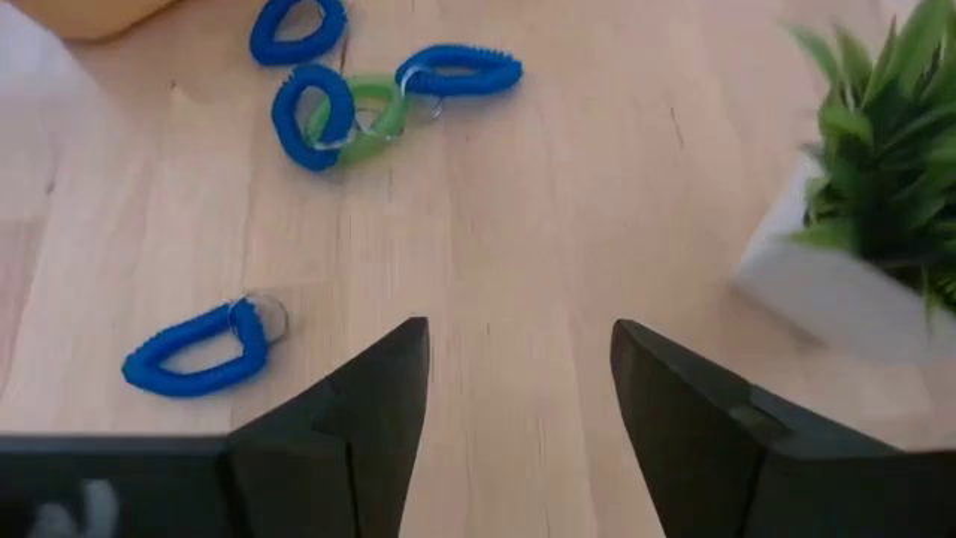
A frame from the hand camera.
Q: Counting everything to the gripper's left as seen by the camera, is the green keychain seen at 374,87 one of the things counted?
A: Yes
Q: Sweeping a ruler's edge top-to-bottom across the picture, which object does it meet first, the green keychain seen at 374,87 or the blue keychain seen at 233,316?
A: The green keychain
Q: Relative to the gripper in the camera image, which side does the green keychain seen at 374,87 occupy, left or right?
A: Left
